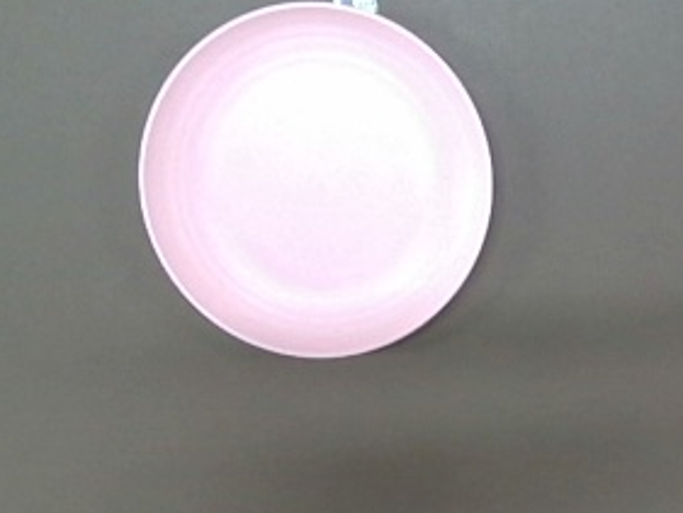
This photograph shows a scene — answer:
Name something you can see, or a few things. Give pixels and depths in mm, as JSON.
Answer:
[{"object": "pink plate", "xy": [317, 181], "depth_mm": 550}]

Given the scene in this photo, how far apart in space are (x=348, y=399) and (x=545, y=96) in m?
0.215

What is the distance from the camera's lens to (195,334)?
22.85 inches

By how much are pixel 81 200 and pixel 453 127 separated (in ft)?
0.724

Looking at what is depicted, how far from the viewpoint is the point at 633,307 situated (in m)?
0.548

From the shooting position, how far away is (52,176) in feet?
1.884

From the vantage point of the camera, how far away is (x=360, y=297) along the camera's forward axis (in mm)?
555

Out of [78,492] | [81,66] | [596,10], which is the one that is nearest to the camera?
[596,10]

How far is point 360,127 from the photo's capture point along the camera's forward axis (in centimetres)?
54.4

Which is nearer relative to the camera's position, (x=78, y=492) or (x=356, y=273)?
(x=356, y=273)

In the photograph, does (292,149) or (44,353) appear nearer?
(292,149)

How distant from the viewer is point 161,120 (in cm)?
54.2

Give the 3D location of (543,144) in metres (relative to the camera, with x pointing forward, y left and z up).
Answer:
(0.538, -0.116, 0.064)

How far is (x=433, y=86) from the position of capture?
532mm

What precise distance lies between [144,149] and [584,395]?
0.959 ft

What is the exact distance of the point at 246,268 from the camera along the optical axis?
0.559 m

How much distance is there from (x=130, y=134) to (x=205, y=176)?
0.050 meters

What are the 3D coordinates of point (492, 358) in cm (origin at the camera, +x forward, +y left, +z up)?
(56.2, -9.1, -6.2)
